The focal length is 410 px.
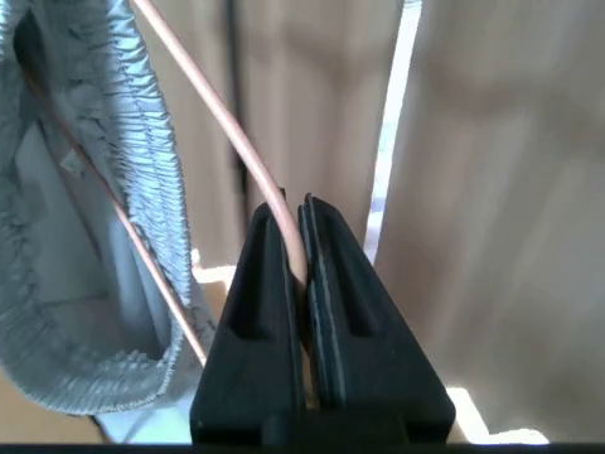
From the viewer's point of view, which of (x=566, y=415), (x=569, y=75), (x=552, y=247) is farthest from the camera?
(x=566, y=415)

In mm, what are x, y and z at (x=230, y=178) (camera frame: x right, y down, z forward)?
(-170, -113, 949)

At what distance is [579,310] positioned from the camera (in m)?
0.776

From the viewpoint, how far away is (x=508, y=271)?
2.567 ft

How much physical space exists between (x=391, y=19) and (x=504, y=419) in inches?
39.61

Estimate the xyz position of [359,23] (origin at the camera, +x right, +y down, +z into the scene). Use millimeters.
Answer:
(84, -302, 616)

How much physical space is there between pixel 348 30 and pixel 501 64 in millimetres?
219

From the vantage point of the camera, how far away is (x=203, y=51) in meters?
0.749

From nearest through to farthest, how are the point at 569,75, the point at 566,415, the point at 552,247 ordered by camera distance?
1. the point at 569,75
2. the point at 552,247
3. the point at 566,415

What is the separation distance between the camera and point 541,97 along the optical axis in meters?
0.585

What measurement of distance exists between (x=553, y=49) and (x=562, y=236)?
303 mm

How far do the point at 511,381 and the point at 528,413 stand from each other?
0.122 metres

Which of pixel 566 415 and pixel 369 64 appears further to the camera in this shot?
pixel 566 415

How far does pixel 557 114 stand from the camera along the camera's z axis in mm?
590

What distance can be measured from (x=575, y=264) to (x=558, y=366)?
285mm

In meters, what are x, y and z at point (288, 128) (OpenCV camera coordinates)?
(-0.029, -0.191, 0.796)

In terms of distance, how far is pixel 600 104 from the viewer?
563 millimetres

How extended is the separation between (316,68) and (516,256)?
0.478m

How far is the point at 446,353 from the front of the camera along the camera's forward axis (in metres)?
1.013

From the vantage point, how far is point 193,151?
969 mm

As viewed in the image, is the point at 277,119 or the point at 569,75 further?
the point at 277,119

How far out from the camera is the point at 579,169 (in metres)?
0.623

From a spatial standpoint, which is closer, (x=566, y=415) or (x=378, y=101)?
(x=378, y=101)
